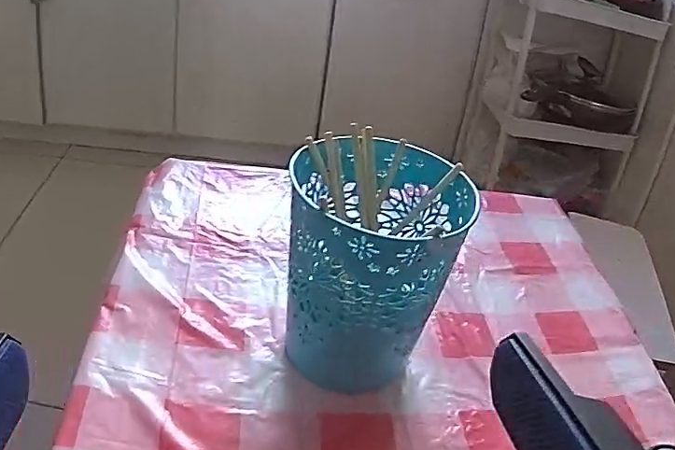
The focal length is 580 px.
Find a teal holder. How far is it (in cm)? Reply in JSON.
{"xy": [369, 281], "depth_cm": 36.9}
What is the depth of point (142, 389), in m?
0.410
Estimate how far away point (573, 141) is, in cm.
118.0
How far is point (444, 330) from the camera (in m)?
0.493
